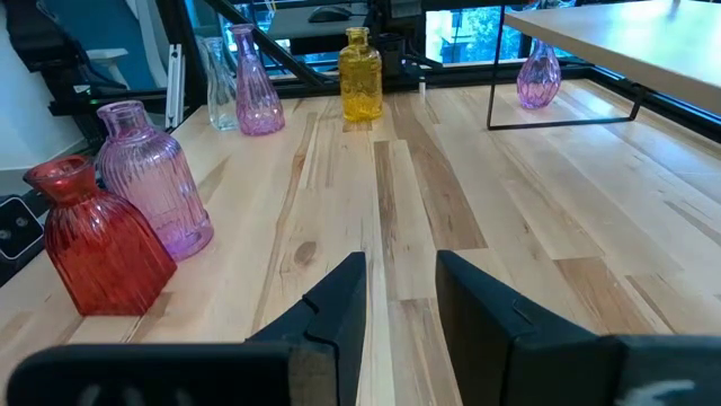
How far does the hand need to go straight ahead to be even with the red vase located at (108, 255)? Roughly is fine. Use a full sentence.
Along the tool axis, the red vase located at (108, 255) sits beyond the tool tip by 12 cm.

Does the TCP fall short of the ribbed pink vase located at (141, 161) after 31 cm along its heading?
no

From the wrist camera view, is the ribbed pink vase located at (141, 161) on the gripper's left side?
yes

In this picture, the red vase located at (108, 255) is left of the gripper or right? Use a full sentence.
To reach the red vase located at (108, 255), the hand has to go left.

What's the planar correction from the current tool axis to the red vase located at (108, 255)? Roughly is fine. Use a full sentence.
The alignment correction needed for the red vase located at (108, 255) in the gripper's frame is 19 cm to the left and 6 cm down.

